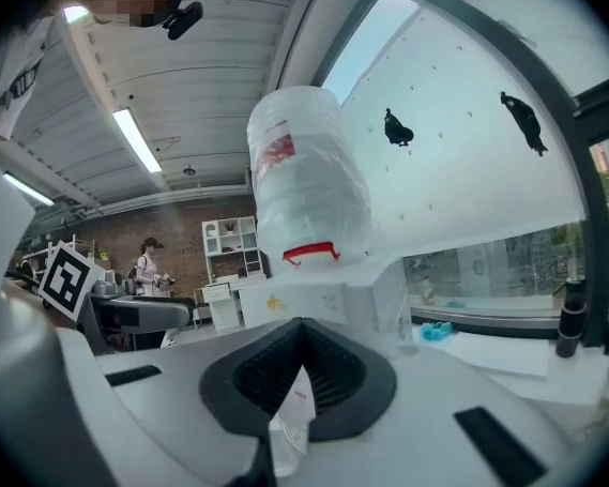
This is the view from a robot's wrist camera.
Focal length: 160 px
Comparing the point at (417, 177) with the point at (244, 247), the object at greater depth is the point at (244, 247).
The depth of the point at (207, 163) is 265.6 cm.
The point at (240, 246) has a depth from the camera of 319.3 cm.
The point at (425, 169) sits 65.2 cm from the camera.
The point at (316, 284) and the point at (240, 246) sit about 327.2 cm from each other.
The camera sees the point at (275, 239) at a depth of 32.3 cm.
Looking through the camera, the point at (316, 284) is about 20.9 cm away.
